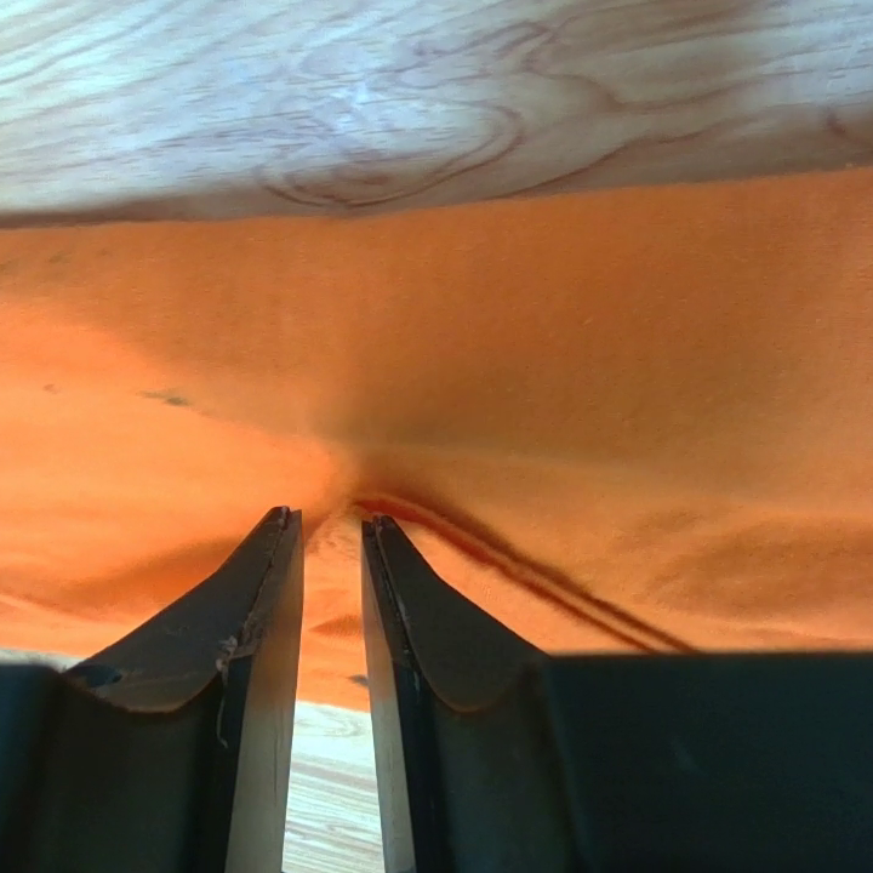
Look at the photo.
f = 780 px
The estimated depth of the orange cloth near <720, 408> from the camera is 11.7cm.
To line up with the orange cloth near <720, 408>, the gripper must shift right.
